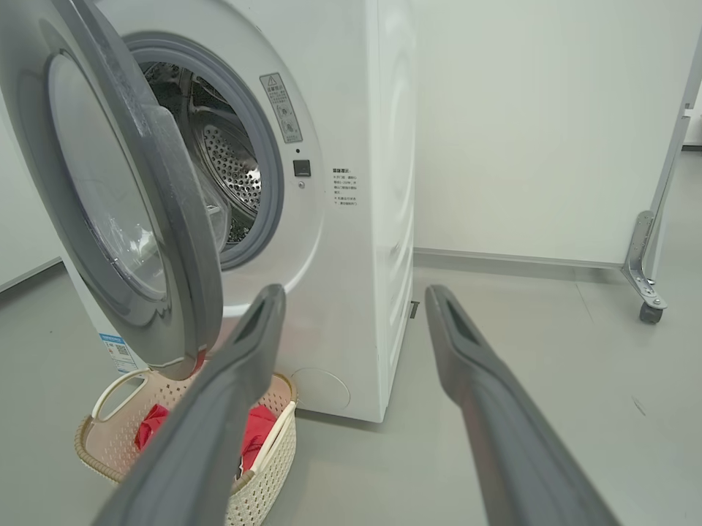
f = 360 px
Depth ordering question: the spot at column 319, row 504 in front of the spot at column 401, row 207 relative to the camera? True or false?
true
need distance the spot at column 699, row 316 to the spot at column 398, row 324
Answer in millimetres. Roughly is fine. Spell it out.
seven hundred thirty-seven millimetres
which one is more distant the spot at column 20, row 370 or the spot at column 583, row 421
the spot at column 20, row 370
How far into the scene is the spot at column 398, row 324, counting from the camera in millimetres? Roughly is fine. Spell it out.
seven hundred sixty-eight millimetres
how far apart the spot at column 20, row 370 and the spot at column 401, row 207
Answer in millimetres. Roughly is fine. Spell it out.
one thousand twenty-three millimetres
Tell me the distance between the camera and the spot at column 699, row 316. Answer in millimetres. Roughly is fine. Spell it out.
eight hundred forty-three millimetres
